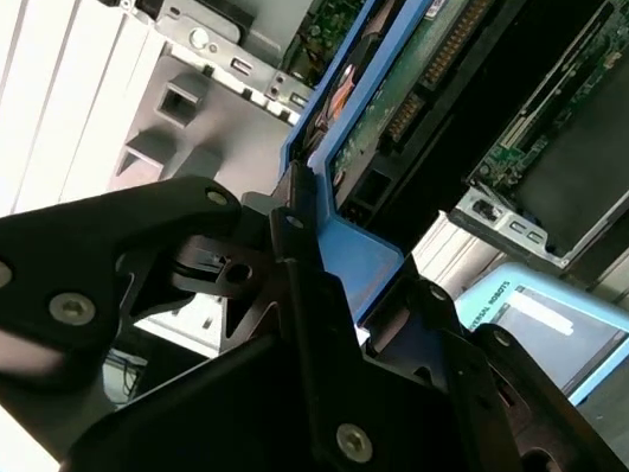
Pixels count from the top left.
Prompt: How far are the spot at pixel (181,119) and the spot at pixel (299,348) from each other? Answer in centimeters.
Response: That's roughly 37.2 cm.

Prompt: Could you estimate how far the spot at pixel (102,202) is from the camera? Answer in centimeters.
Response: The depth is 8.9 cm.

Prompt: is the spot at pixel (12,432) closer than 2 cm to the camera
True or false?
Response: False

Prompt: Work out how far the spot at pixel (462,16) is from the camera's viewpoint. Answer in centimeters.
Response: 11.8 cm from the camera.

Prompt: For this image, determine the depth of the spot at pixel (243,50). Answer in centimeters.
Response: 26.1 cm.

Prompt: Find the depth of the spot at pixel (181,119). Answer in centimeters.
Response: It's roughly 41.0 cm from the lens.

